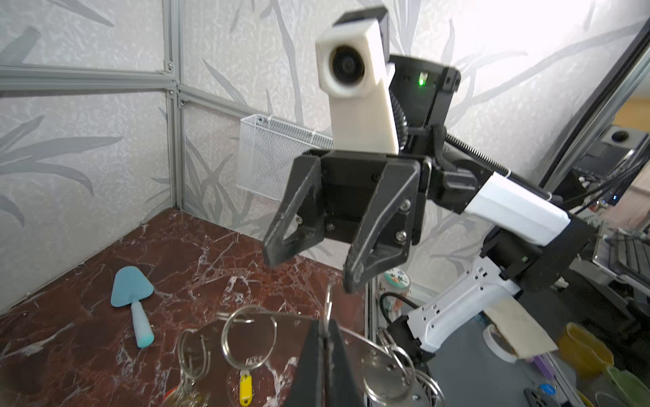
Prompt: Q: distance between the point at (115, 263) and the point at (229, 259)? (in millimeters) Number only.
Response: 261

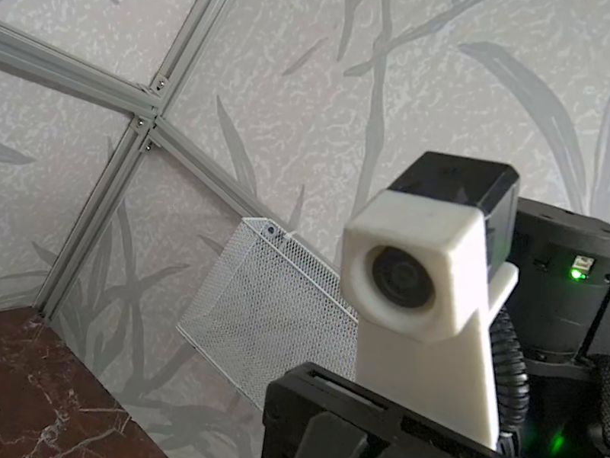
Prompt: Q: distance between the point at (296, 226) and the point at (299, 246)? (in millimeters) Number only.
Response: 39

